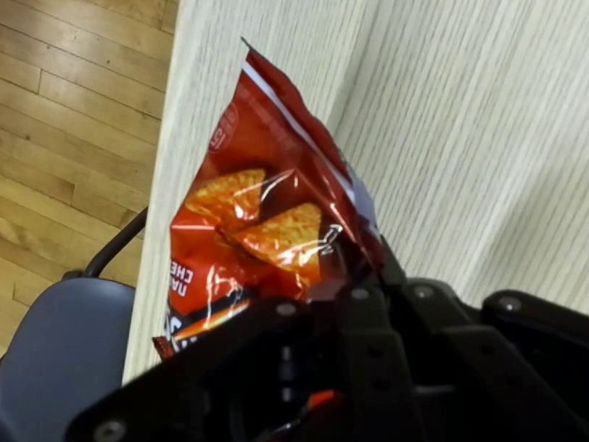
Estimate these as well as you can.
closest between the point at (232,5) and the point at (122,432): point at (122,432)
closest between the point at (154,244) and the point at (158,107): point at (154,244)
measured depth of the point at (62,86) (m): 1.25
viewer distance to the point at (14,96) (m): 1.29
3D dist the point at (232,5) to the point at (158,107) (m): 0.99
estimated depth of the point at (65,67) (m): 1.23
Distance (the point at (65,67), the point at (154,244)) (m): 1.07
